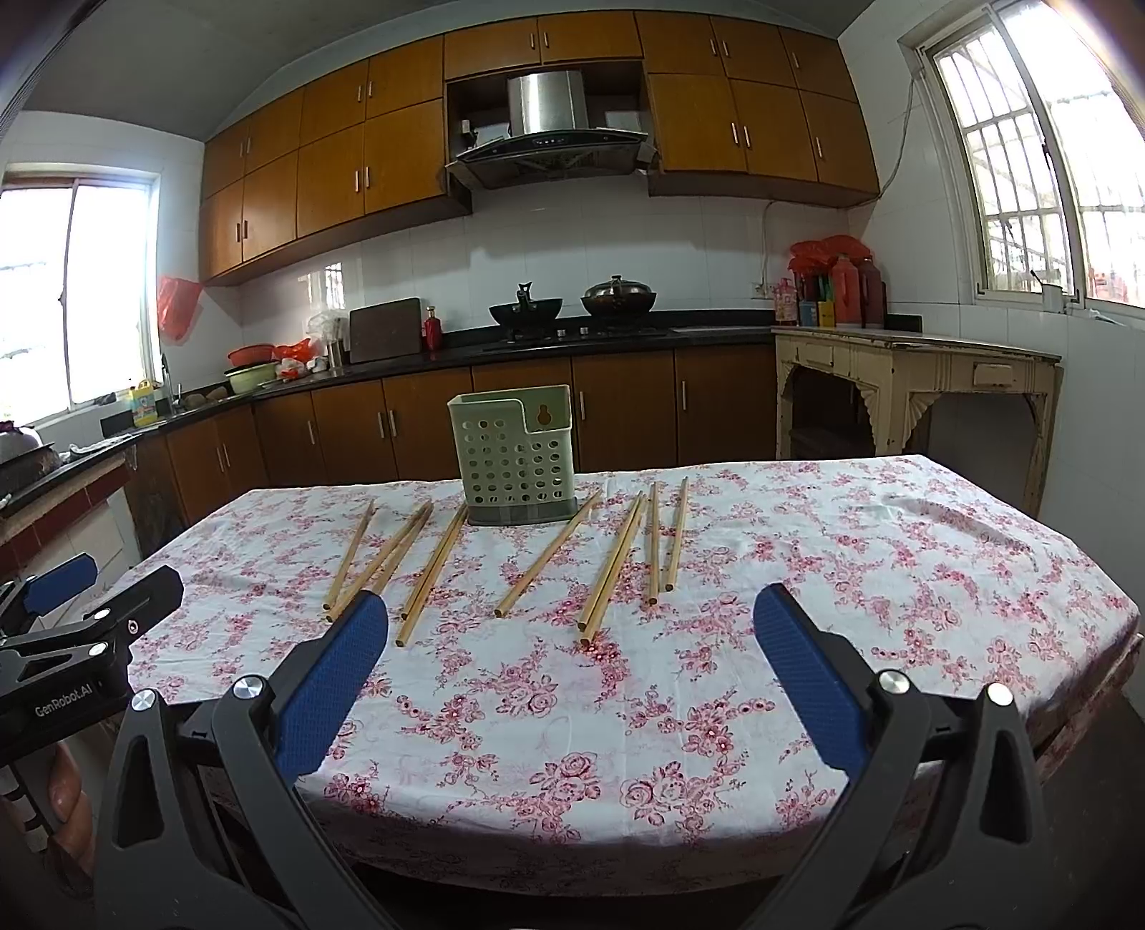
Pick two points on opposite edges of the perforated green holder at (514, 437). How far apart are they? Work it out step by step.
Physical span: about 12.4 cm
Edges: (460, 462), (571, 451)
Span in the image = sqrt((571 - 460)^2 + (462 - 451)^2) = 112 px
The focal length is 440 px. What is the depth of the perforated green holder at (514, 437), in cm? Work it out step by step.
Depth = focal length * physical span / span in the image = 440 * 12.4 / 112 = 48.7 cm
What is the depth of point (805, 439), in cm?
129.2
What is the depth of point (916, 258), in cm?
134.1
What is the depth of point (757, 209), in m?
1.84
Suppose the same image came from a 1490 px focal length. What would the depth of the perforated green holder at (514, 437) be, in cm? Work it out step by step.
Depth = focal length * physical span / span in the image = 1490 * 12.4 / 112 = 165.0 cm
